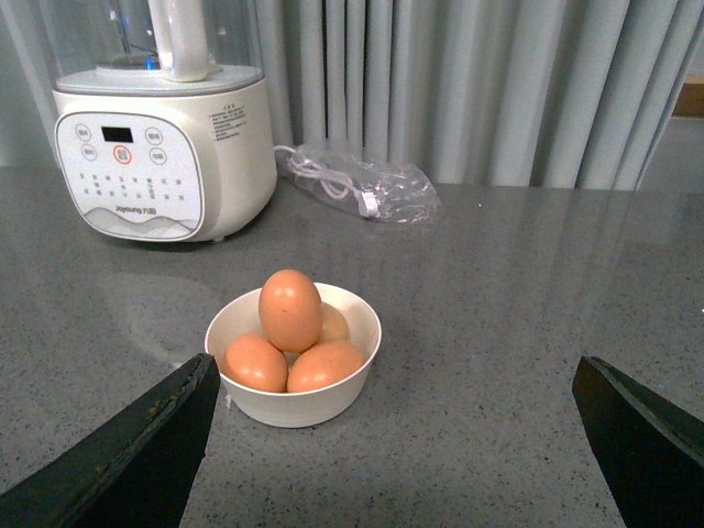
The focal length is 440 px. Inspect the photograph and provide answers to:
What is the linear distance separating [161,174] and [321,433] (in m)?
0.300

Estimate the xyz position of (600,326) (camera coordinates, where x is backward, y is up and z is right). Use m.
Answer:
(-0.388, -0.051, 0.220)

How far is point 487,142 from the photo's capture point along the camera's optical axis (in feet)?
2.312

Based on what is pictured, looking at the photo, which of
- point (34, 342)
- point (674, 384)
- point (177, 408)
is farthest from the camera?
point (34, 342)

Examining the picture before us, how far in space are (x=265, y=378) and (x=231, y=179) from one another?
0.849 feet

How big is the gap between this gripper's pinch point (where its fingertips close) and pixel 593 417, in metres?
0.045

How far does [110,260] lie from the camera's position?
480mm

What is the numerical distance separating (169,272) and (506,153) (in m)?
0.529

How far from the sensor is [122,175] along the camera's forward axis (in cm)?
43.6

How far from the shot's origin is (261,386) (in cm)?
27.9

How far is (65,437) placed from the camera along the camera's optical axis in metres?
0.283

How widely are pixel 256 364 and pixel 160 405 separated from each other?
0.210 m

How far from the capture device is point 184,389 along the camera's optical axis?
0.084 meters

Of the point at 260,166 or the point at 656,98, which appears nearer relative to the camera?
the point at 260,166

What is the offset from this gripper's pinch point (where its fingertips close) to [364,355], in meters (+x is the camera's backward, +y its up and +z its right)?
(-0.210, -0.039, 0.000)

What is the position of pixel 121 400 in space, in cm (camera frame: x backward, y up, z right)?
(-30.9, -9.4, -16.5)

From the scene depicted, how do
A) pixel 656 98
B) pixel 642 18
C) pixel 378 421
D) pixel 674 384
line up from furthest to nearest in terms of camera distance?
1. pixel 656 98
2. pixel 642 18
3. pixel 674 384
4. pixel 378 421

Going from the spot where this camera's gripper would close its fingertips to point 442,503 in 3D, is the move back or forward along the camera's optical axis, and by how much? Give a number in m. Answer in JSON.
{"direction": "forward", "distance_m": 0.147}

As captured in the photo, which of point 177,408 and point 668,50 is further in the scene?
point 668,50

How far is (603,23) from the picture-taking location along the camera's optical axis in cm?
57.2

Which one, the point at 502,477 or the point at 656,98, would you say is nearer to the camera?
the point at 502,477

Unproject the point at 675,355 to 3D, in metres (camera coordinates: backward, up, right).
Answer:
(-0.354, -0.071, 0.264)

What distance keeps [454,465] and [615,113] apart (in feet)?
1.969

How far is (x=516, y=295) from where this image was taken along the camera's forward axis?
0.430 m

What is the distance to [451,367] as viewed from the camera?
0.342 m

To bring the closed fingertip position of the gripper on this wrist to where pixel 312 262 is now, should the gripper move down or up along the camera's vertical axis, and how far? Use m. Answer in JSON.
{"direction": "up", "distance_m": 0.030}

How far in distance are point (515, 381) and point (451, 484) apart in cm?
10.6
